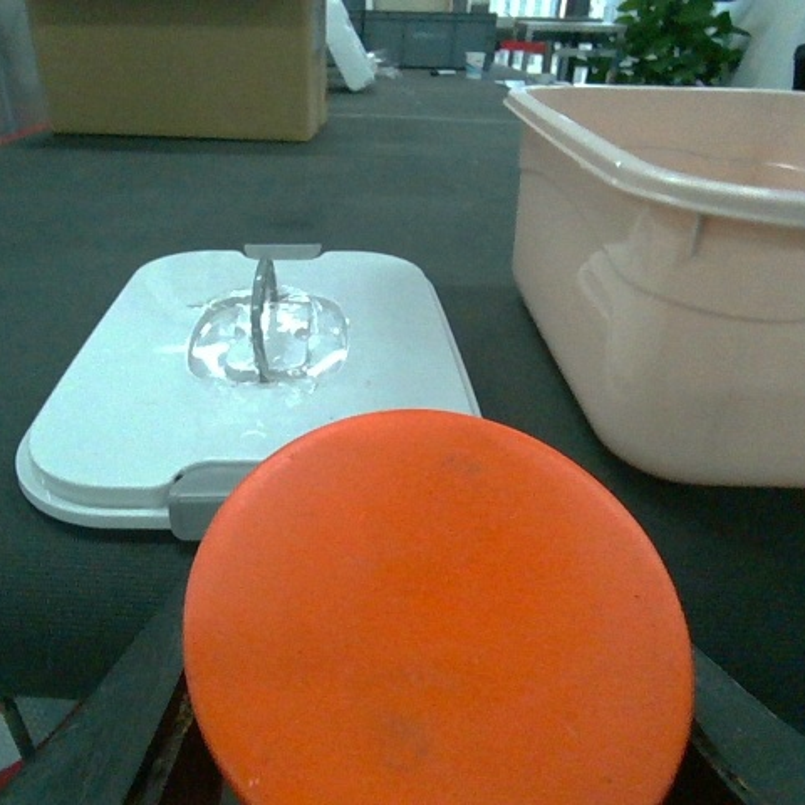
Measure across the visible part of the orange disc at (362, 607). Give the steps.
Actual span ~ 4.8 cm
Edge pixels: (185, 607), (681, 607)
Span in the image = 681 - 185 = 496 px
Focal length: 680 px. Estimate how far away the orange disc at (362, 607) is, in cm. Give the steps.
Depth = focal length * actual span / span in the image = 680 * 4.8 / 496 = 6.6 cm
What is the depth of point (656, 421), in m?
0.29
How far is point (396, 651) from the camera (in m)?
0.06
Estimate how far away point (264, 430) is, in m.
0.35
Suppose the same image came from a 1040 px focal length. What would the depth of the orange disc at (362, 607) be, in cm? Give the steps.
Depth = focal length * actual span / span in the image = 1040 * 4.8 / 496 = 10.1 cm
